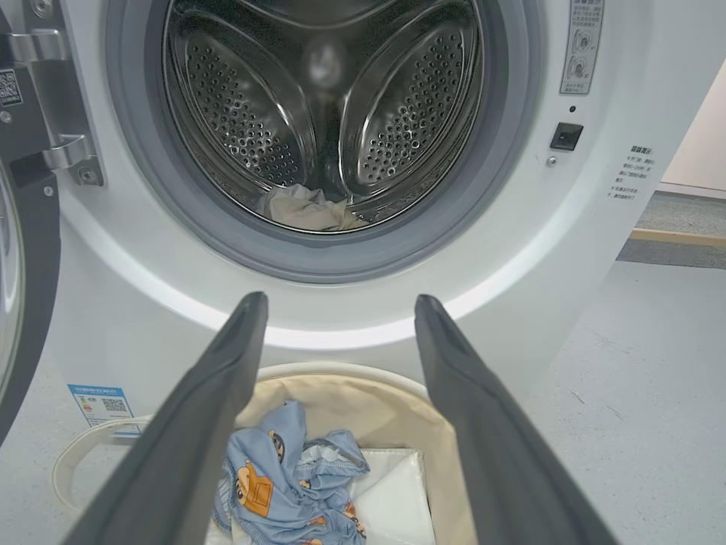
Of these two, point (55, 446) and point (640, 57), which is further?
point (55, 446)

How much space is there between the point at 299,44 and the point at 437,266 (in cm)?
41.8

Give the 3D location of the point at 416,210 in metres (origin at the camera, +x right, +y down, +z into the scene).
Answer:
(0.055, -0.065, 0.395)

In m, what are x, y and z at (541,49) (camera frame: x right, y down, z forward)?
(0.135, -0.169, 0.279)

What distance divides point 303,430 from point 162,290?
211mm

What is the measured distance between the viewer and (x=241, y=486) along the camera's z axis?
35.8cm

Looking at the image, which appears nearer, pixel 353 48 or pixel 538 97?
pixel 538 97

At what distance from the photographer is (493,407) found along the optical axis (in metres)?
0.07

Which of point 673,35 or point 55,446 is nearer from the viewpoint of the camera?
point 673,35

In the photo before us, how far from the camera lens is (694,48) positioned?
0.27 meters

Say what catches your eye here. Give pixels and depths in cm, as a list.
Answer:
- steel drum [324,99]: 61.3 cm

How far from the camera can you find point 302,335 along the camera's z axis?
422 millimetres

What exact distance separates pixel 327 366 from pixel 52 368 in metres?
0.32

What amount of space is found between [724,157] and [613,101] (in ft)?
4.92

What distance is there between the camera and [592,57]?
28.3 centimetres

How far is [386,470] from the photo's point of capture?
455mm

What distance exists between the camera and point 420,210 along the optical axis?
0.39m

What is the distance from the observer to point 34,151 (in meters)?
0.24
